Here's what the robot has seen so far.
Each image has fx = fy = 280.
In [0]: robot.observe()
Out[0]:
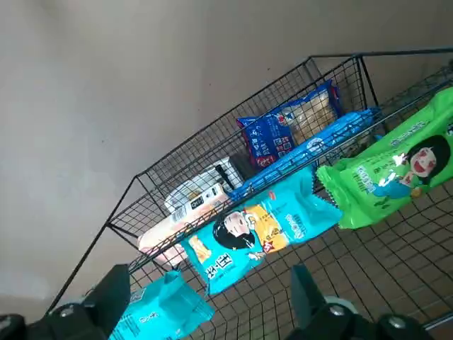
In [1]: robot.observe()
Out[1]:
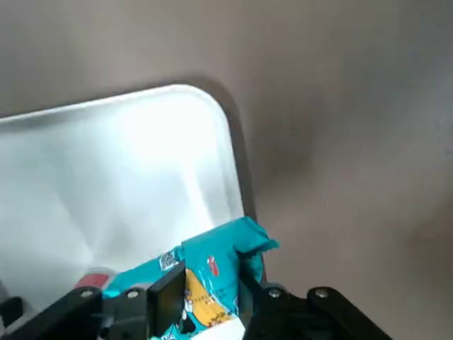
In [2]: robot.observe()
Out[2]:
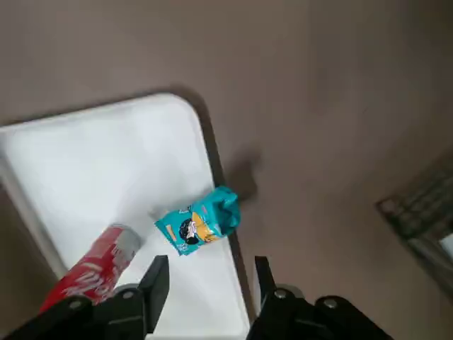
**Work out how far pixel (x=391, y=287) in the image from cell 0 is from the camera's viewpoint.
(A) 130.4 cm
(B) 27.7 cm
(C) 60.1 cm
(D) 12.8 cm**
(C) 60.1 cm

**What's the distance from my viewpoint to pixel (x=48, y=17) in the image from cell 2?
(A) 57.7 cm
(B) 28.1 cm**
(B) 28.1 cm

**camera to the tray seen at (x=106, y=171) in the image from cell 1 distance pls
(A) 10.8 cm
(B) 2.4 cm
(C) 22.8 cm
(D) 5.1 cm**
(C) 22.8 cm

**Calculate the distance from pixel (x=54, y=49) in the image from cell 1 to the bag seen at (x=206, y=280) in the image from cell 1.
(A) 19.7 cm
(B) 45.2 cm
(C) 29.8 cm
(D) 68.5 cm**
(A) 19.7 cm

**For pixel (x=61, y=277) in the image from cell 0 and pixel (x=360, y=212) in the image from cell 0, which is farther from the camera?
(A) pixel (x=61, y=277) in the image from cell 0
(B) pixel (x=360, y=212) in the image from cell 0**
(A) pixel (x=61, y=277) in the image from cell 0

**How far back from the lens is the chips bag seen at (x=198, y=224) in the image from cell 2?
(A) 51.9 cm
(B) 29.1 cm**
(B) 29.1 cm

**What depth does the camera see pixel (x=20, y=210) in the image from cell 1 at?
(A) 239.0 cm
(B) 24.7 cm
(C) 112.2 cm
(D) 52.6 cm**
(B) 24.7 cm

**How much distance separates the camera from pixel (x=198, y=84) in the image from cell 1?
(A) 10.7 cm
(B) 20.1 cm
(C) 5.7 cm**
(B) 20.1 cm

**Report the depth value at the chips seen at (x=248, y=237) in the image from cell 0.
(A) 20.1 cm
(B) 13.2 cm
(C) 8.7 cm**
(A) 20.1 cm

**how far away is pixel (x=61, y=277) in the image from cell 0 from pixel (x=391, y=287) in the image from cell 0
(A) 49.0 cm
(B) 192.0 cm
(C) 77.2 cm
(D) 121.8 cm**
(C) 77.2 cm

